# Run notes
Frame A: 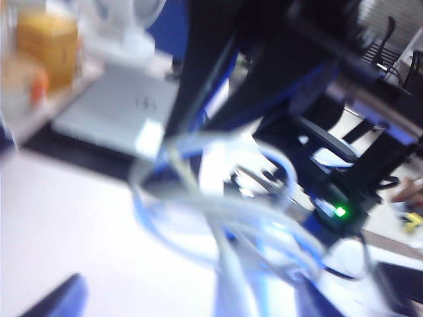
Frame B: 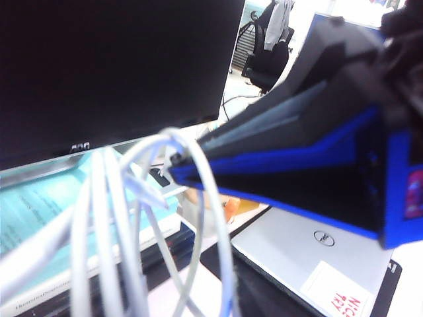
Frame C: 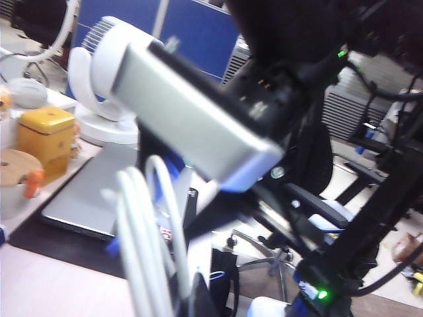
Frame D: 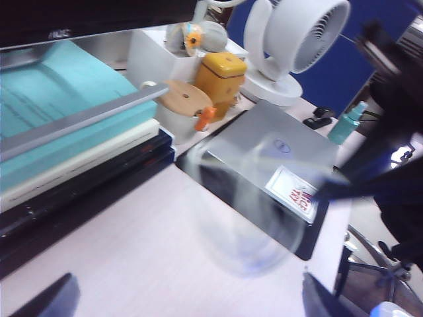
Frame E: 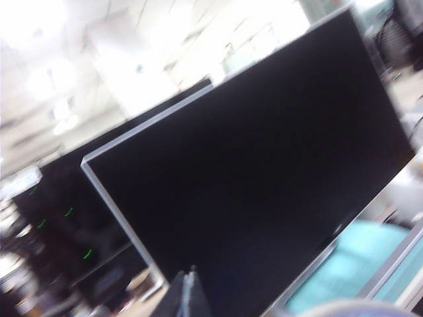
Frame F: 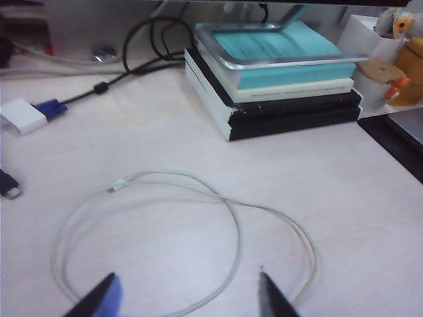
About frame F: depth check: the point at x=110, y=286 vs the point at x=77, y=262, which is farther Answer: the point at x=77, y=262
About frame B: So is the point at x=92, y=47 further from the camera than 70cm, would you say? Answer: no
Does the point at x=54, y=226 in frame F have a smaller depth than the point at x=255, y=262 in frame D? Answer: yes
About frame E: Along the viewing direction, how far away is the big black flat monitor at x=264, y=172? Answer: approx. 45.0cm
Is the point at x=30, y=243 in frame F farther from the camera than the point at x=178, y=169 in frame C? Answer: yes
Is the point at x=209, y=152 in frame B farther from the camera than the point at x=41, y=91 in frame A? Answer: no
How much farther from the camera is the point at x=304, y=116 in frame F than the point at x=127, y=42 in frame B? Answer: 19.9cm
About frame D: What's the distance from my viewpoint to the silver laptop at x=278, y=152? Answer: approx. 61.7cm
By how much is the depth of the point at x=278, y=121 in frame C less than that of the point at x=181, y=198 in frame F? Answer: 20.2cm
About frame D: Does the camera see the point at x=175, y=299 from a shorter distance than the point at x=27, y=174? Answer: no
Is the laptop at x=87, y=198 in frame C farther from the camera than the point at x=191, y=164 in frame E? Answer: yes
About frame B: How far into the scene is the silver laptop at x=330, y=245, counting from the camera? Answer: approx. 56.2cm
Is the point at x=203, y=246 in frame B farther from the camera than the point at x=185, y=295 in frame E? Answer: yes
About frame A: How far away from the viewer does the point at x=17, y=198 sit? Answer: approx. 36.8cm
